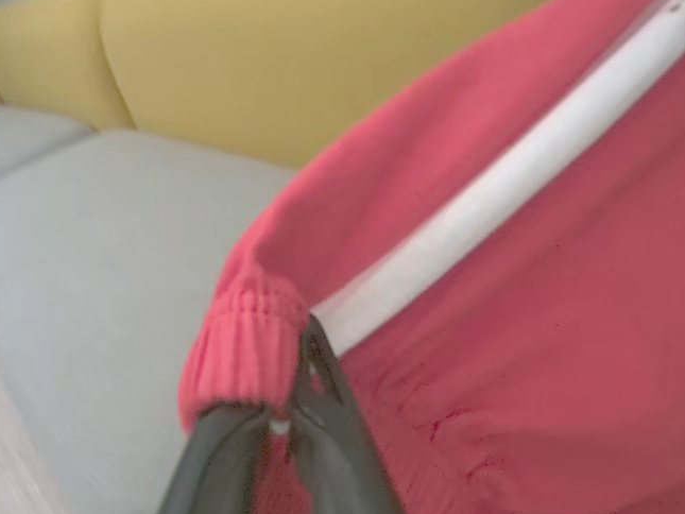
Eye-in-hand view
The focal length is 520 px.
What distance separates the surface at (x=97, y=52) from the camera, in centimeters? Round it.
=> 131cm, roughly.
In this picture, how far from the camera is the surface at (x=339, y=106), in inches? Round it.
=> Close to 33in.
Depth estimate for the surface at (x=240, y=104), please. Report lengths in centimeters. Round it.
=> I'd estimate 100cm.
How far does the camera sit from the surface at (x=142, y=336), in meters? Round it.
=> Somewhere near 0.58m.
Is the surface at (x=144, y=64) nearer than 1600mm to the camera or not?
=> Yes.
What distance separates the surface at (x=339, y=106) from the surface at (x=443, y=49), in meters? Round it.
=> My estimate is 0.20m.
